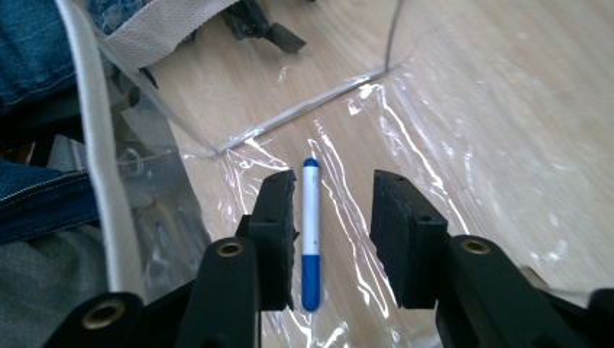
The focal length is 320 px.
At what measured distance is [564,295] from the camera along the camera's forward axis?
0.830ft

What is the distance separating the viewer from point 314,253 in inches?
10.81

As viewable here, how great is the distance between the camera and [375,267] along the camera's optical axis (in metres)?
0.276

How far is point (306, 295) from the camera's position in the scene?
267 millimetres

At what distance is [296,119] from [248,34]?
0.323 ft

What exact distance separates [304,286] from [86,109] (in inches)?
8.43

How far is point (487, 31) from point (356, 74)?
143 mm

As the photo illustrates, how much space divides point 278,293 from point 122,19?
1.081 feet

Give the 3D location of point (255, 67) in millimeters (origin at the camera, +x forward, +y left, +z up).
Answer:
(351, 57, 119)

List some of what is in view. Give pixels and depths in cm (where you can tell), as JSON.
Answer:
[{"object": "clear bag", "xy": [464, 145]}, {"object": "blue-and-white marker", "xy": [310, 235], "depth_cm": 27.8}]

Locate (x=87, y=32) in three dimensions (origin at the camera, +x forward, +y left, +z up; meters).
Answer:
(0.122, 0.086, 0.055)

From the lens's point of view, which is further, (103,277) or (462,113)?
(462,113)

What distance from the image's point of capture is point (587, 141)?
0.931ft

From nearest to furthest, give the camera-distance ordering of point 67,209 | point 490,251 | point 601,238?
point 490,251
point 601,238
point 67,209

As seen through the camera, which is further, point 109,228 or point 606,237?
point 606,237

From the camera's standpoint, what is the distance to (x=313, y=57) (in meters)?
0.346

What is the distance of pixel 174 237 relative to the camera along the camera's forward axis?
0.329 metres

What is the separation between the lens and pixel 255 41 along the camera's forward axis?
0.361 m
